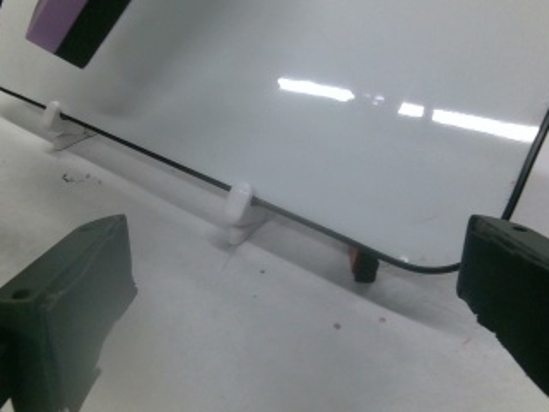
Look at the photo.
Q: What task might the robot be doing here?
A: Possibly wiping a whiteboard
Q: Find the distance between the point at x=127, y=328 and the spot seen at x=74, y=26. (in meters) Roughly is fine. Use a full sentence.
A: A straight line from the point at x=127, y=328 to the spot seen at x=74, y=26 would be 0.14 meters long.
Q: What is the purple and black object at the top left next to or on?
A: It is against the glossy white board.
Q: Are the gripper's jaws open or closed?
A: Open
